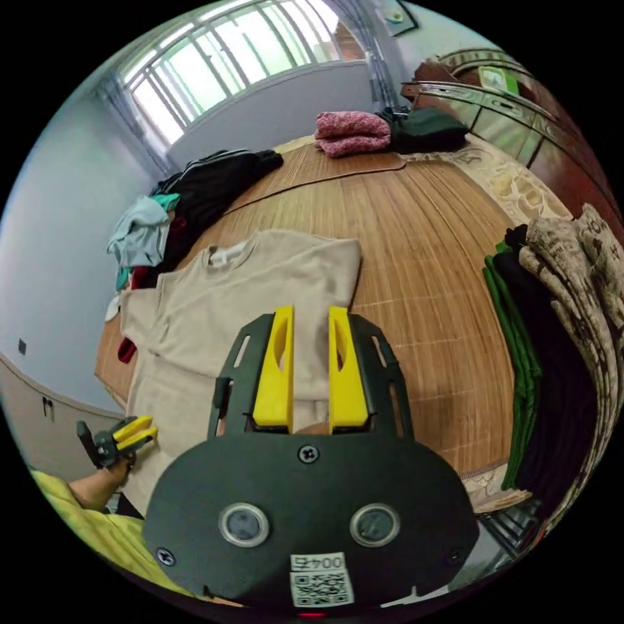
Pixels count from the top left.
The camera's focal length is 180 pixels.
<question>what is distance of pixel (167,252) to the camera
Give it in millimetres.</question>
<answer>655 mm, roughly.</answer>
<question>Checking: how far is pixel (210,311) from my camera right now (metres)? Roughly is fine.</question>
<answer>I'd say 0.43 m.</answer>
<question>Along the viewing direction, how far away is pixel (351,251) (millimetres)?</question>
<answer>It's 343 mm away.</answer>
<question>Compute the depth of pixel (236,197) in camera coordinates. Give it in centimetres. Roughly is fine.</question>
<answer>I'd estimate 78 cm.</answer>
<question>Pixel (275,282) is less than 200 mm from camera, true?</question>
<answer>no</answer>
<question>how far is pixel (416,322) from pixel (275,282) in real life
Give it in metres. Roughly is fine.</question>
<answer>That's roughly 0.30 m.</answer>
